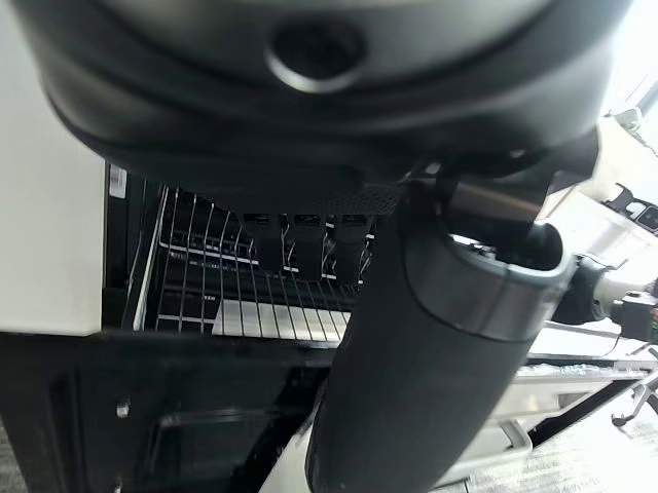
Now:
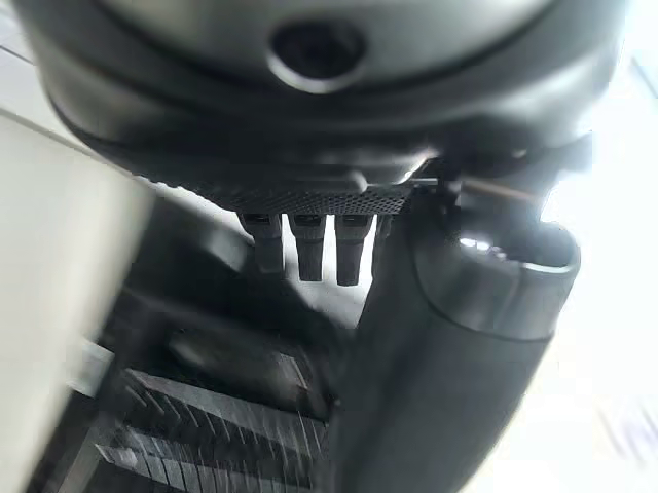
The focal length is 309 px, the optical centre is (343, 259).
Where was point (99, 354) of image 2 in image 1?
hidden
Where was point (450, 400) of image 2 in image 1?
moved
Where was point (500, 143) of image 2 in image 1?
on the gripper
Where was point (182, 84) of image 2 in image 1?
on the gripper
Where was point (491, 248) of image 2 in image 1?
moved
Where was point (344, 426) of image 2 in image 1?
on the gripper
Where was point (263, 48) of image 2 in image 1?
on the gripper
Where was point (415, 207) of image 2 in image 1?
on the gripper
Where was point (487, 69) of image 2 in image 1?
on the gripper
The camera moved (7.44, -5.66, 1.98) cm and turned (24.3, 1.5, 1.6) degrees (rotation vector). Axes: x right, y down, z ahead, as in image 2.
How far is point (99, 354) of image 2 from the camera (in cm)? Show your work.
In image 1: hidden, so can't triangulate
Depth ≈ 34.4 cm
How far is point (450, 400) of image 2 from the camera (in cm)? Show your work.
In image 1: it moved, so can't triangulate
Depth ≈ 7.3 cm
